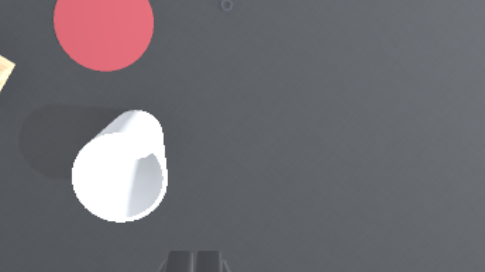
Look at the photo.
Estimate how far the coaster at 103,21 sits to the left or right of the gripper tips. I need it in millimeters. Digits only. Positive means right.
-91
Report the depth value at the coaster. I need it in millimeters. Digits only.
424
Which of the spot at 28,126 and the cup is closer to the fingertips of the robot arm?
cup
